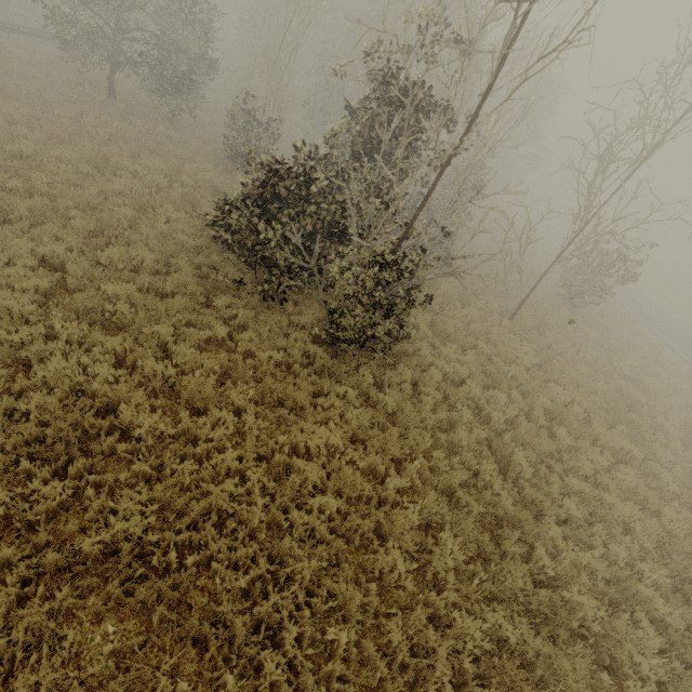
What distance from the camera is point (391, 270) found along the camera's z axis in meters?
6.48

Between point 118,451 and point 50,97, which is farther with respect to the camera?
point 50,97

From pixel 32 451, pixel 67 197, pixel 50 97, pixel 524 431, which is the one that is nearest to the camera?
pixel 32 451

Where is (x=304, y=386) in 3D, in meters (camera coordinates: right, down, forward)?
(-0.84, 0.82, 6.99)

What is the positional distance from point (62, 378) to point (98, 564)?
2957 mm

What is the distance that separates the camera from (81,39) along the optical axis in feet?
65.2

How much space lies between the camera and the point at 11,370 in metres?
5.34

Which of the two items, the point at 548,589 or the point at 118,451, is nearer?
the point at 118,451

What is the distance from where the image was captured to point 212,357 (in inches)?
278

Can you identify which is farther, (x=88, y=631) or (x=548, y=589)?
(x=548, y=589)

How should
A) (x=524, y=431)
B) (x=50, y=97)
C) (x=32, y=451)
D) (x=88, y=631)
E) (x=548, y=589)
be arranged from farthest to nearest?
(x=50, y=97)
(x=524, y=431)
(x=548, y=589)
(x=32, y=451)
(x=88, y=631)

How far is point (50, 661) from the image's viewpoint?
3.39 meters

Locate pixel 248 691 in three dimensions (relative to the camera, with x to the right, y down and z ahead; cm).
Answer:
(-105, 371, 372)

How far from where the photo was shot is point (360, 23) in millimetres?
5422

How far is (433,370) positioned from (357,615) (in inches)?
239

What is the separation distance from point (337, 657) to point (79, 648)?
8.90 ft

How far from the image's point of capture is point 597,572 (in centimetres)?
618

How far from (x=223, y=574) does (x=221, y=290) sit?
648 cm

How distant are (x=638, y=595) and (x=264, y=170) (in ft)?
36.1

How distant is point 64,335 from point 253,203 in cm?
454

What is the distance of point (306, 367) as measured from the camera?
8.13m

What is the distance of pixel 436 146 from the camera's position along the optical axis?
638 centimetres
